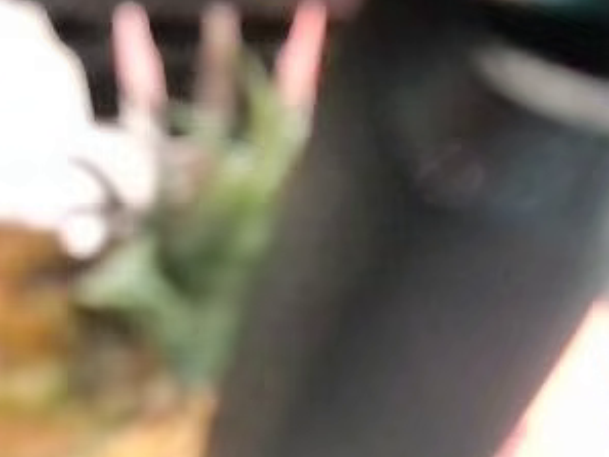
Q1. The spot at (64,408) is how far from the camera in cm? Digits only.
A1. 13.1

Q2. Which lies at the greater depth: the spot at (556,15) or the spot at (85,419)?
A2. spot at (85,419)

Q3. what depth is the spot at (242,222) at
(in cm) Digits only.
A3. 12.6

Q4. Of the two, the spot at (109,115) and the spot at (290,341), which one is farther back?
A4. spot at (109,115)

Q5. Work out how far the spot at (290,341) is from the spot at (64,408). (in cm) Digits only.
A5. 8.6

Q6. How far does the camera sit from the spot at (392,435) in cm? Digits only.
A6. 6.8

Q7. I'm wondering how far the spot at (242,222) is from the spot at (85,419). (in cm) Digits only.
A7. 5.6

